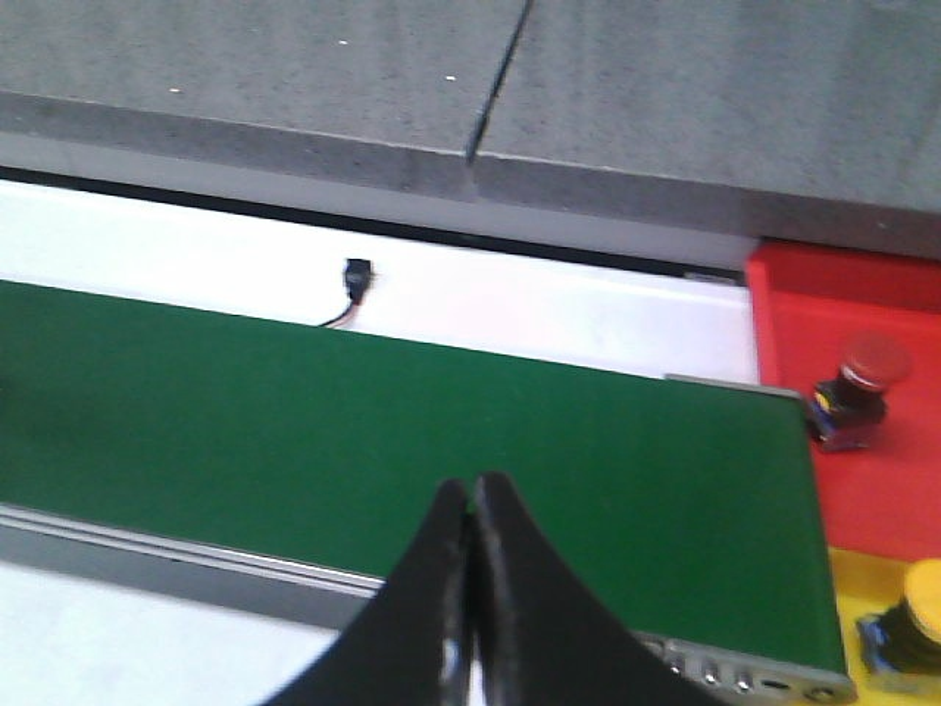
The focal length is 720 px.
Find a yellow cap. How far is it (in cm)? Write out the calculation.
Position in the image: (922, 577)
Opposite edges: (922, 561), (922, 633)
Size in the image = 633 − 561 = 72 px
Real size ≈ 3.2 cm
Depth = focal length × real size ÷ size in the image = 720 × 3.2 ÷ 72 = 32.0 cm
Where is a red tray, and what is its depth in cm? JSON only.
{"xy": [815, 294], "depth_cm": 56.3}
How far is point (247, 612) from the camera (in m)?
0.39
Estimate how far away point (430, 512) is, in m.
0.10
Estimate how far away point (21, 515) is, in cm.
36.2
